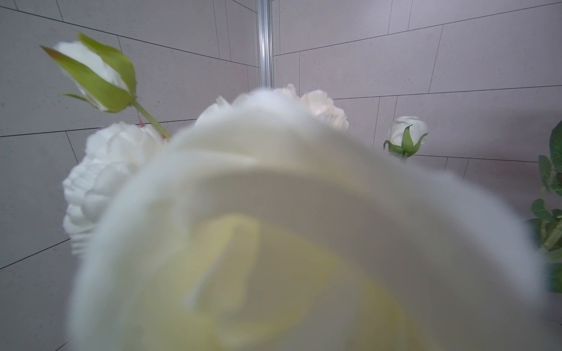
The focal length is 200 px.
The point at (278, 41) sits 65.1 centimeters from the camera.
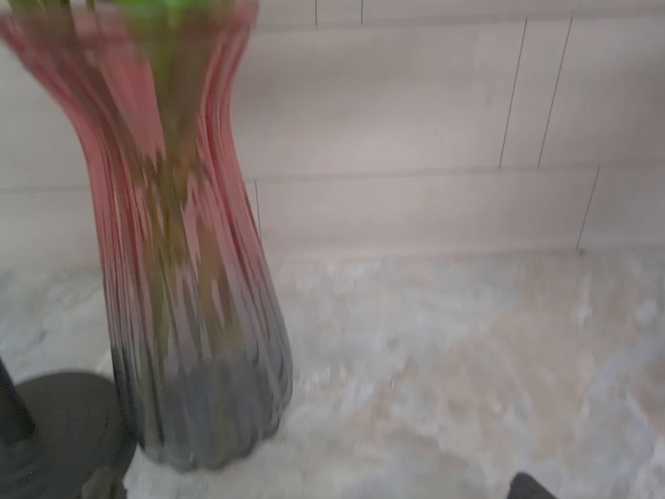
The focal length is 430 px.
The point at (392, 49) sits 35.0 centimeters from the camera.
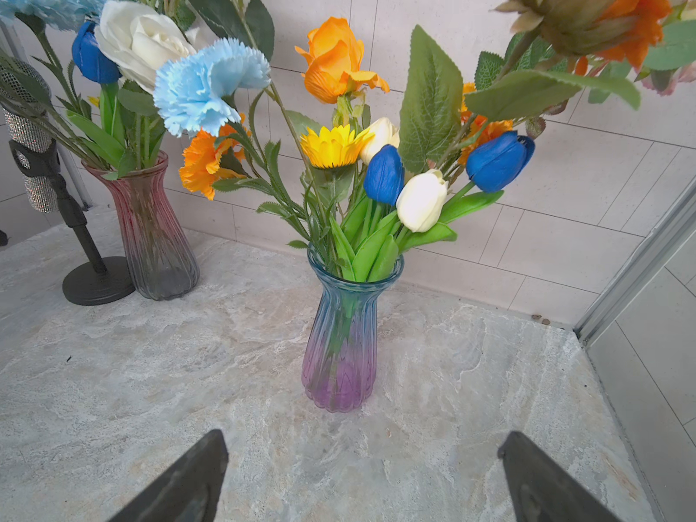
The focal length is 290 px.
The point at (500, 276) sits 57.6 centimeters from the camera.
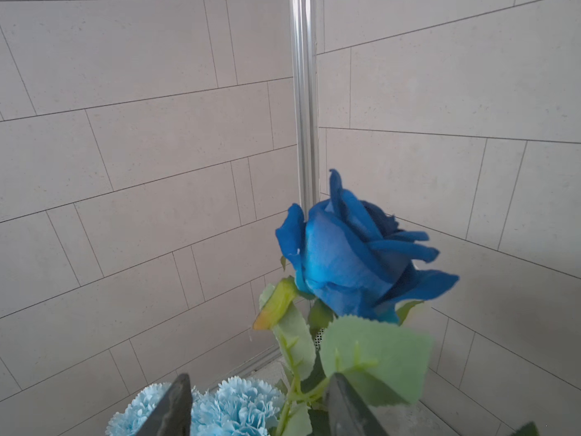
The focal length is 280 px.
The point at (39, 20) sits 33.0 centimeters from the camera.
